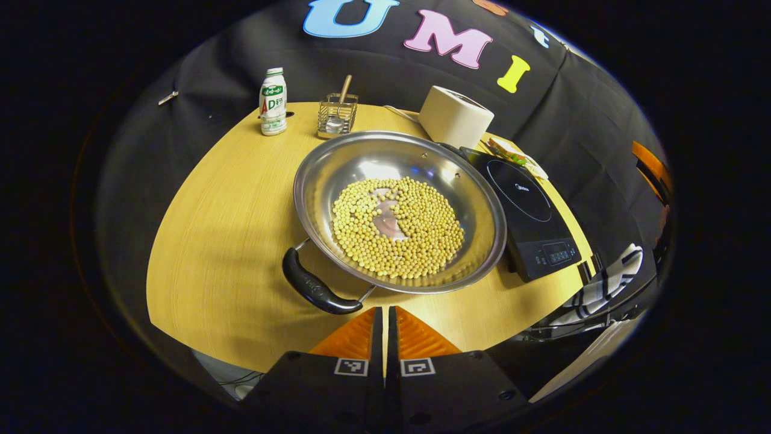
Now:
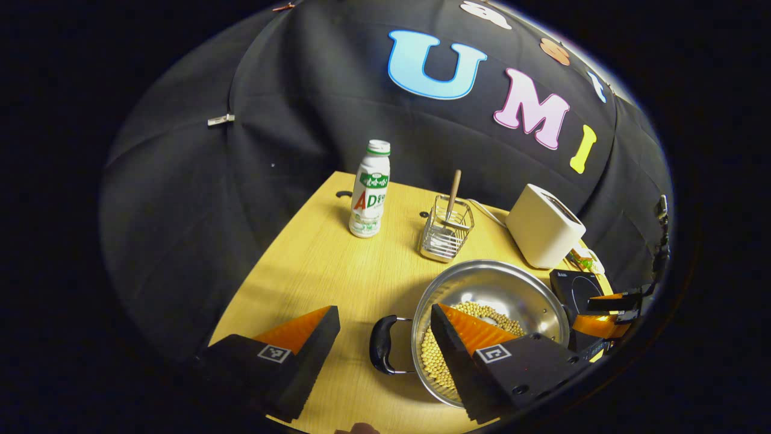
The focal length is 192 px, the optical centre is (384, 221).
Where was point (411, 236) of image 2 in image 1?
[314, 128]
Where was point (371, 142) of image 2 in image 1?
[270, 69]
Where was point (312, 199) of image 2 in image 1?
[238, 124]
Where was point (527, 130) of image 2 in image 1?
[442, 53]
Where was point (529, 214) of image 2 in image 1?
[433, 106]
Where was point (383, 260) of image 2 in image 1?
[284, 145]
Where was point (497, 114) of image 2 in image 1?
[408, 42]
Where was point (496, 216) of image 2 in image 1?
[409, 115]
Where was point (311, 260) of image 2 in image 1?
[231, 156]
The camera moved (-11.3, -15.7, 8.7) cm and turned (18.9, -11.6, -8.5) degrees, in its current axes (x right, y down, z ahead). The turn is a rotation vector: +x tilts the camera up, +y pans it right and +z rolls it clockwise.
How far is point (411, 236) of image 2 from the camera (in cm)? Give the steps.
Match in image 1: (314, 128)
Lens distortion: too large to triangulate
Estimated depth ≈ 40.4 cm
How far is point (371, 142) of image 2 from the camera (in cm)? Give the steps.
Match in image 1: (270, 69)
Lens distortion: too large to triangulate
Estimated depth ≈ 29.7 cm
